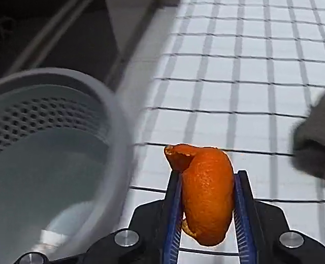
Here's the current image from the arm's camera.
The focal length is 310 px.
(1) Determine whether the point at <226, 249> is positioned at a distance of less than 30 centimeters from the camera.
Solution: yes
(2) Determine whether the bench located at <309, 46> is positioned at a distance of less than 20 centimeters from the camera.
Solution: no
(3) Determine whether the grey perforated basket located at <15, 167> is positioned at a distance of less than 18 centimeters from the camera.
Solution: no
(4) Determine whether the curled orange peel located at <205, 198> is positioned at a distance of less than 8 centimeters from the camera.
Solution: no
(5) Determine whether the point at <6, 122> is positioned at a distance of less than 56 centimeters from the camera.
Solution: yes
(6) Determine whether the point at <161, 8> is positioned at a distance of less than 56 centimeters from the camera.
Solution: no
